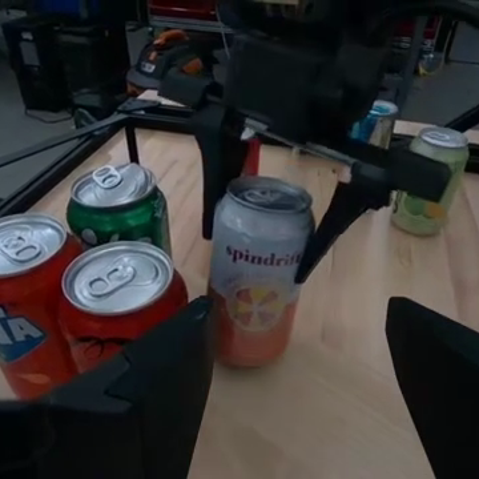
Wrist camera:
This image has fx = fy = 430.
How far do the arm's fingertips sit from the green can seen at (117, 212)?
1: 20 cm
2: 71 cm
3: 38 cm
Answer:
1
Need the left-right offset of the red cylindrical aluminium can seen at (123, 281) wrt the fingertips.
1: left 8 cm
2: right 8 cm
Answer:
1
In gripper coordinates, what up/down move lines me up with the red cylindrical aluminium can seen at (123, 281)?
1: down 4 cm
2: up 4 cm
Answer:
1
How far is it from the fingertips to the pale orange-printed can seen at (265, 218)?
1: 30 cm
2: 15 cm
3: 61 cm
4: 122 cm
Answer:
2
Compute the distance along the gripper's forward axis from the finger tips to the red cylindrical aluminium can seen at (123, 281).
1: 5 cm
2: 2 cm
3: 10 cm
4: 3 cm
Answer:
3
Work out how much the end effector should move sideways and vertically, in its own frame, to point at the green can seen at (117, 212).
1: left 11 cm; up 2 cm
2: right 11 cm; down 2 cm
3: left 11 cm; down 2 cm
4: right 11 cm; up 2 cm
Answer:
3
